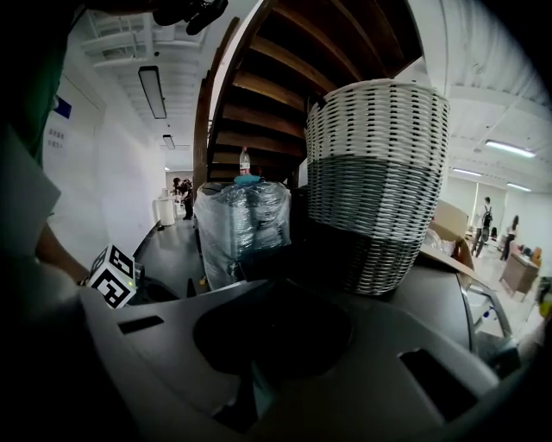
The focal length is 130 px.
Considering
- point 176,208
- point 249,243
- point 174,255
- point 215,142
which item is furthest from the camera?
point 176,208

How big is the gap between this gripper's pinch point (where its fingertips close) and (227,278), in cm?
76.5

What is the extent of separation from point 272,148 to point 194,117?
2.293m

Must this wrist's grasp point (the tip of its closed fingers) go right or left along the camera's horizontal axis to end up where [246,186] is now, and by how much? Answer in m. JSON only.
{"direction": "left", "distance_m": 0.155}

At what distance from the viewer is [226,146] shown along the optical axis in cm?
120.0

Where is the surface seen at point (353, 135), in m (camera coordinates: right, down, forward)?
(0.137, -0.148, 0.193)

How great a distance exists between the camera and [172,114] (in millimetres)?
1807

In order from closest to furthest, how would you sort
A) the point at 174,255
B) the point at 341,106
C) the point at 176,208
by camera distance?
the point at 341,106 < the point at 174,255 < the point at 176,208

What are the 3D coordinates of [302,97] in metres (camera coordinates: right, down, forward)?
(0.236, -1.142, 0.961)

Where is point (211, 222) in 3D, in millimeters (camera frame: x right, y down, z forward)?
(-382, 26, 711)

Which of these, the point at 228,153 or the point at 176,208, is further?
the point at 176,208

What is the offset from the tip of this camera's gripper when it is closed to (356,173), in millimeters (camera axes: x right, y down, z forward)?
(154, -136, 107)

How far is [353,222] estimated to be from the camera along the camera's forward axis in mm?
243

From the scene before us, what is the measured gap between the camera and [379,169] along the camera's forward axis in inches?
7.24

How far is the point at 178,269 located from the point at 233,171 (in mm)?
1569

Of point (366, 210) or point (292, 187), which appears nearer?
point (366, 210)

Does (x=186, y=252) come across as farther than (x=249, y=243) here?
Yes

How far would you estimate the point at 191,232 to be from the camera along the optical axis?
9.207ft

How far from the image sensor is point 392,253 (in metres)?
0.204

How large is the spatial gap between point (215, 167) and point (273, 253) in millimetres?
1467

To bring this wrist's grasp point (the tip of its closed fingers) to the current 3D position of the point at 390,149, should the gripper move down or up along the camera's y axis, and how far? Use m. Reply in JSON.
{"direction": "up", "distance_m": 0.165}

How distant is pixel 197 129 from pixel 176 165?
4.890 m

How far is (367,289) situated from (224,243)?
68.3 cm

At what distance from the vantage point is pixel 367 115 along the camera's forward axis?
0.523ft

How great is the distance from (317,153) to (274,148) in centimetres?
136.7

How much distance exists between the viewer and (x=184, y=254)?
188.2 cm

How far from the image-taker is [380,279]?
0.219 m
